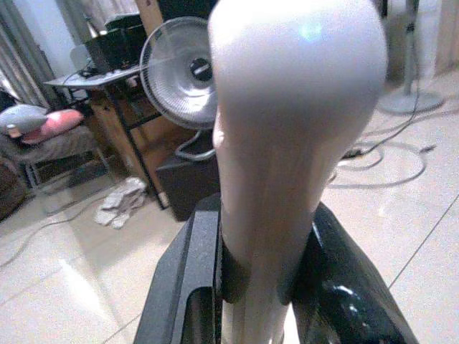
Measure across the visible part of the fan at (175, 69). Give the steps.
Actual span: about 50.0 cm
Endpoints: (169, 20), (188, 159)
Apparent span = sqrt((188 - 169)^2 + (159 - 20)^2) = 140 px
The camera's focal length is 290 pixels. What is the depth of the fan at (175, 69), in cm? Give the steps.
Depth = focal length * actual span / apparent span = 290 * 50.0 / 140 = 103.6 cm
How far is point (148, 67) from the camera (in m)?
0.995
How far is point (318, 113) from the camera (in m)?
0.060
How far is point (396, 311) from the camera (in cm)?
5.9
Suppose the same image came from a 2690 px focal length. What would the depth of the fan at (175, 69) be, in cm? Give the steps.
Depth = focal length * actual span / apparent span = 2690 * 50.0 / 140 = 960.7 cm
